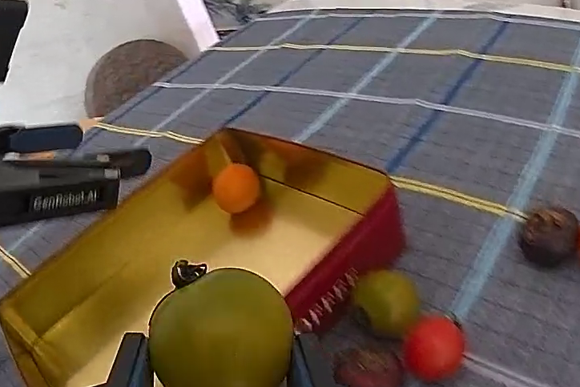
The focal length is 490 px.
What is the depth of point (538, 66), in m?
0.384
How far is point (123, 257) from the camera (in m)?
0.385
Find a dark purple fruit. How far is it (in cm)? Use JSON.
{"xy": [551, 231], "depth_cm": 22.8}
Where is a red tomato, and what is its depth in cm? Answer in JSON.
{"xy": [436, 340], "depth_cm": 21.1}
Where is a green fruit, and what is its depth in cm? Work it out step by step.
Position in the image: (222, 333)
Opposite edges: (148, 334), (290, 348)
Size in pixels = sqrt((290 - 148)^2 + (348 - 334)^2) = 143 px
Real size: about 3.3 cm
Distance = focal length * real size / size in pixels = 490 * 3.3 / 143 = 11.3 cm
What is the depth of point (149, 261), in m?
0.381
